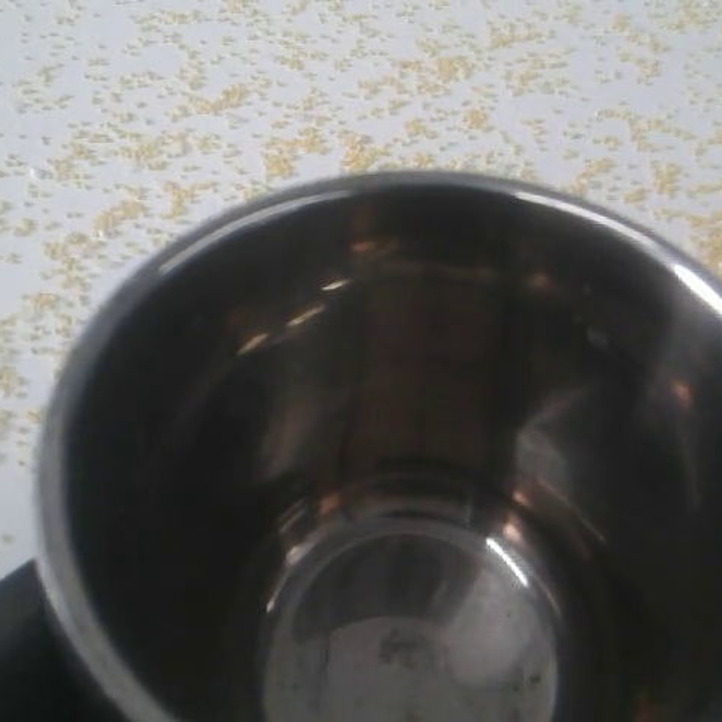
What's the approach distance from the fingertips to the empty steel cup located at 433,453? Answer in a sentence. Projected onto the approach axis, the distance from the fingertips to the empty steel cup located at 433,453 comes to 0.6 in.
